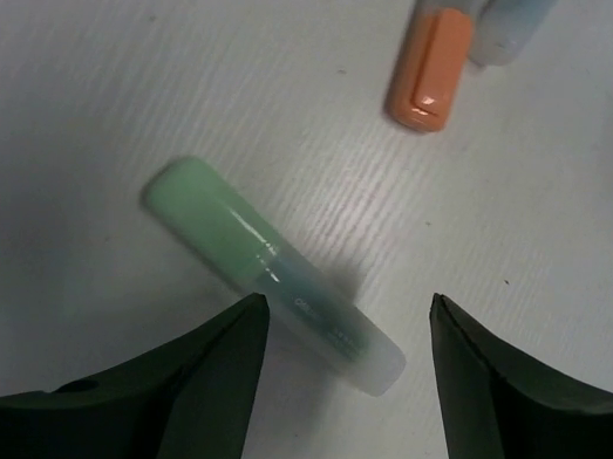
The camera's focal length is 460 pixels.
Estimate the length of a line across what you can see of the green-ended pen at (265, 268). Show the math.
Actual size ≈ 12.3 cm
Endpoints: (162, 172), (389, 385)
Size in the image = sqrt((389 - 162)^2 + (385 - 172)^2) = 311 px
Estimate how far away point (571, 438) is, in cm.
4.9
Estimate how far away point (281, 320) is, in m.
0.174
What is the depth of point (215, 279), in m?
0.173
